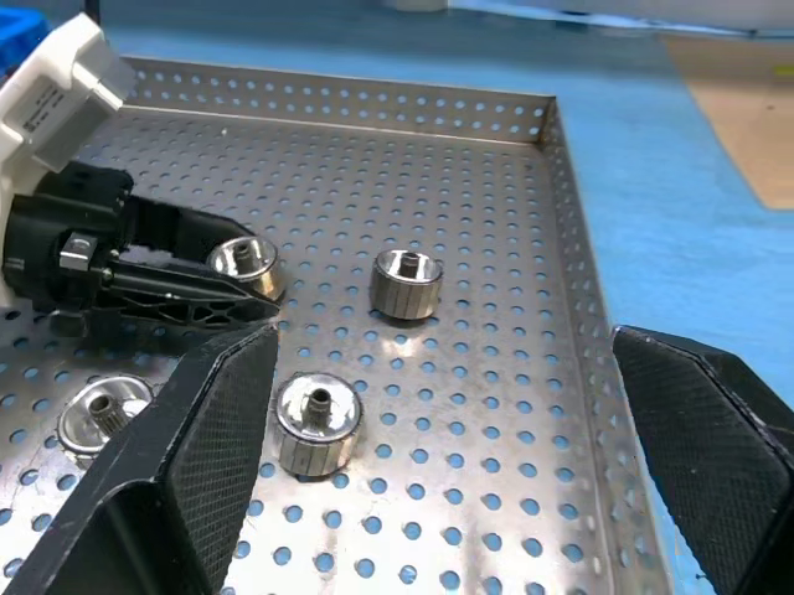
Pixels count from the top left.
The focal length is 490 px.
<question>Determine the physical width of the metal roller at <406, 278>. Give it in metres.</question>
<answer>That'd be about 0.034 metres.</answer>
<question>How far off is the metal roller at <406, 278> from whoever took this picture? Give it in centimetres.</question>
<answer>22.8 centimetres from the camera.</answer>
